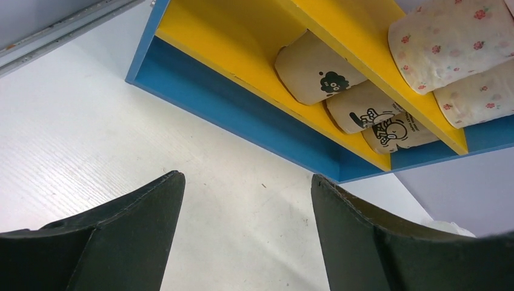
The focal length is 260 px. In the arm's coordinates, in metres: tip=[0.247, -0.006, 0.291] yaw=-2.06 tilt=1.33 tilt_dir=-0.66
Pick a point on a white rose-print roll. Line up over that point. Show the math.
White rose-print roll: at (475, 100)
Where the gripper would land: (134, 223)
Error right in the picture ≈ 0.358 m
Error up in the picture ≈ 0.168 m
Picture right, in the arm's axes = (cos(yaw), sin(yaw)) = (cos(-2.06), sin(-2.06)) = (-0.470, -0.883)
Picture up, in the arm's axes = (-sin(yaw), cos(yaw)) = (0.883, -0.470)
Move = error right × picture right + error up × picture up = 0.358 × (-0.470, -0.883) + 0.168 × (0.883, -0.470) = (-0.020, -0.395) m
Target = tip + move = (0.247, -0.006) + (-0.020, -0.395) = (0.227, -0.401) m
Distance to move = √((-0.020)² + (-0.395)²) = 0.396 m
Lined up before the move (within 0.02 m)? 0.396 ≥ 0.02, so no
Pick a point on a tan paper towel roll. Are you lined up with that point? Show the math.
Tan paper towel roll: at (316, 74)
Where the gripper would land: (134, 223)
Error right in the picture ≈ 0.160 m
Error up in the picture ≈ 0.195 m
Picture right, in the arm's axes = (cos(yaw), sin(yaw)) = (cos(-2.06), sin(-2.06)) = (-0.470, -0.883)
Picture up, in the arm's axes = (-sin(yaw), cos(yaw)) = (0.883, -0.470)
Move = error right × picture right + error up × picture up = 0.160 × (-0.470, -0.883) + 0.195 × (0.883, -0.470) = (0.097, -0.233) m
Target = tip + move = (0.247, -0.006) + (0.097, -0.233) = (0.344, -0.239) m
Distance to move = √(0.097² + (-0.233)²) = 0.252 m
Lined up (within 0.02 m)? 0.252 ≥ 0.02, so no
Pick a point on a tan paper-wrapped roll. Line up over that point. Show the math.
Tan paper-wrapped roll: at (400, 133)
Where the gripper would land: (134, 223)
Error right in the picture ≈ 0.362 m
Error up in the picture ≈ 0.161 m
Picture right, in the arm's axes = (cos(yaw), sin(yaw)) = (cos(-2.06), sin(-2.06)) = (-0.470, -0.883)
Picture up, in the arm's axes = (-sin(yaw), cos(yaw)) = (0.883, -0.470)
Move = error right × picture right + error up × picture up = 0.362 × (-0.470, -0.883) + 0.161 × (0.883, -0.470) = (-0.028, -0.395) m
Target = tip + move = (0.247, -0.006) + (-0.028, -0.395) = (0.219, -0.401) m
Distance to move = √((-0.028)² + (-0.395)²) = 0.396 m
Lined up before the move (within 0.02 m)? 0.396 ≥ 0.02, so no
